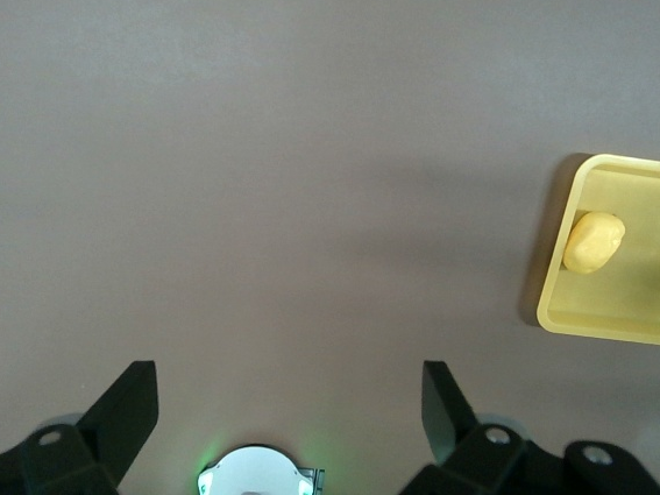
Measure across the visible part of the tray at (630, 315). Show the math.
Physical size ≈ 26.4 cm
Opposite edges: (610, 338), (631, 159)
Size in pixels = √((631 - 610)² + (338 - 159)²) = 180 px
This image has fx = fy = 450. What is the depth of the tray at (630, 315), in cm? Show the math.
Depth = focal length × physical size / size in pixels = 450 × 26.4 / 180 = 66.0 cm
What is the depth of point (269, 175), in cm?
61.3
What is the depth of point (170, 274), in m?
0.648
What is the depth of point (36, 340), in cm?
67.4
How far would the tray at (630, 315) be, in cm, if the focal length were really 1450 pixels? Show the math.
Depth = focal length × physical size / size in pixels = 1450 × 26.4 / 180 = 212.7 cm
